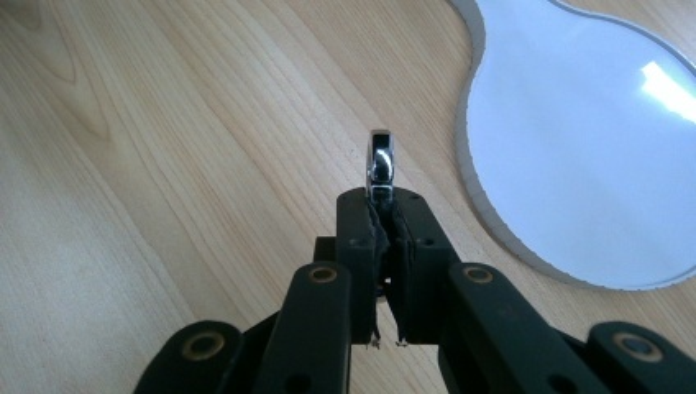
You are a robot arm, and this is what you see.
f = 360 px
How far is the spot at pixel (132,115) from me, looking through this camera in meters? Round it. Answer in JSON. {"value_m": 0.19}
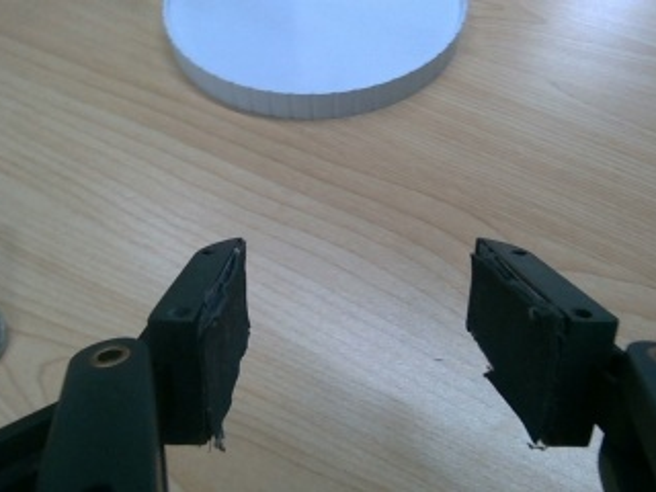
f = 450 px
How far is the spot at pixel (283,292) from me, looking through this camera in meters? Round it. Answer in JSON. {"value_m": 0.17}
